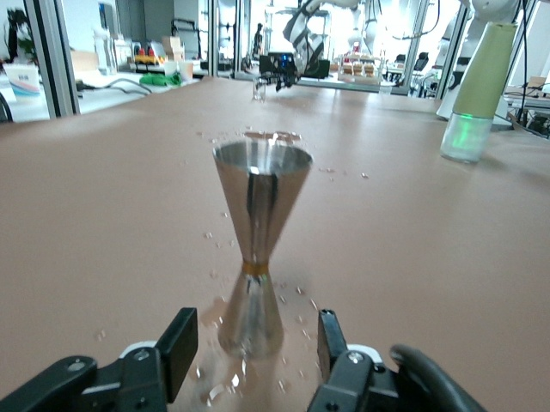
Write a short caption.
A shiny metal jigger stands on a wet brown table in front of a robot gripper.
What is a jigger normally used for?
Measuring liquor for drinks
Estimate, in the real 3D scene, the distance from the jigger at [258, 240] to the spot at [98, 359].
Looks like 11.5 cm.
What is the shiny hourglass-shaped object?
A metal jigger
